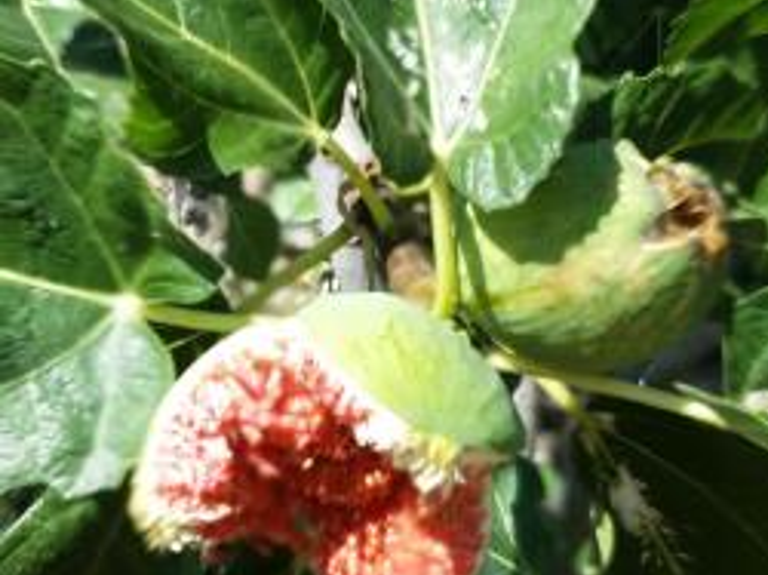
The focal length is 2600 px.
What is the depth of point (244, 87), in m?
0.442
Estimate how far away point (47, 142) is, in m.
0.435
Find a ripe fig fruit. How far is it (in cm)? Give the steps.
Location: (336, 456)
Edges: (155, 419), (489, 490)
Span in pixels = √((489 - 155)² + (490 - 419)²) = 341 px
Real span ≈ 5.3 cm
Distance from the camera = focal length · real span / span in pixels = 2600 · 5.3 / 341 = 40.4 cm
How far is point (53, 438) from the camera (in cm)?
42.4
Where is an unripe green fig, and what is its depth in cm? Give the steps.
Location: (594, 259)
Edges: (462, 305), (720, 216)
Span in pixels = √((720 - 462)² + (305 - 216)²) = 273 px
Real span ≈ 4.3 cm
Distance from the camera = focal length · real span / span in pixels = 2600 · 4.3 / 273 = 41.0 cm
